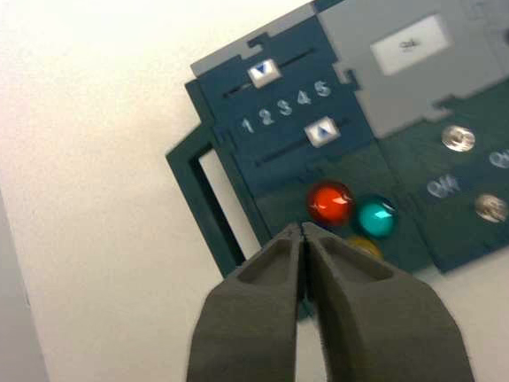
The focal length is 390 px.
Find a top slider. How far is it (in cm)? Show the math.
Location: (264, 73)
Edge pixels: (251, 79), (276, 66)
Size in the image = √((276 − 251)² + (79 − 66)²) = 28 px
Real size ≈ 2.0 cm
Depth = focal length × real size / size in the image = 390 × 2.0 / 28 = 27.9 cm
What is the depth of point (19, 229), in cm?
40.0
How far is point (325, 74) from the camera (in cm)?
27.3
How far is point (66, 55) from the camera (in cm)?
38.4
